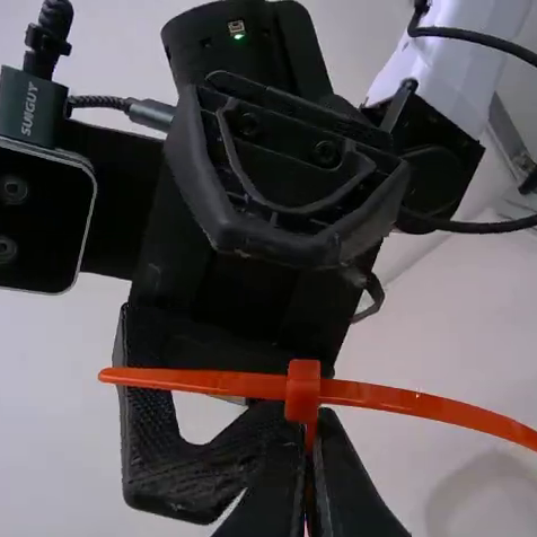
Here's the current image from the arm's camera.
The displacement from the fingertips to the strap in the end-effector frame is 0 centimetres left, 2 centimetres up and 1 centimetre back.
